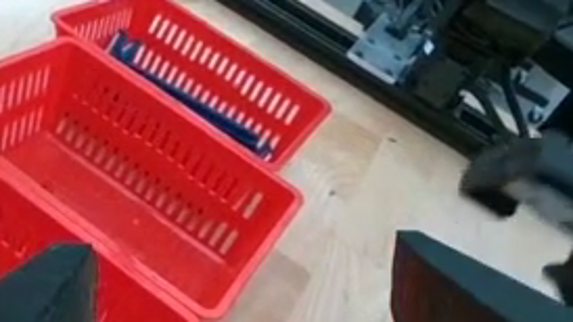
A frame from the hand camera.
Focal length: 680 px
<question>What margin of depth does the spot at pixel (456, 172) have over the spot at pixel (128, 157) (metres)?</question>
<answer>0.241</answer>
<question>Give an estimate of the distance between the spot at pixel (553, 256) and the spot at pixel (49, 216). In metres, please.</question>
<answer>0.435</answer>
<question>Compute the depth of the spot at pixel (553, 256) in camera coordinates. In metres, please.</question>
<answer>0.562</answer>
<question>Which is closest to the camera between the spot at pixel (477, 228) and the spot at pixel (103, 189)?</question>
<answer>spot at pixel (103, 189)</answer>
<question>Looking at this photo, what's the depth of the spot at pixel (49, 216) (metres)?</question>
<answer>0.242</answer>
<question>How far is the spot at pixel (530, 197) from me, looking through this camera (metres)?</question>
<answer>0.301</answer>
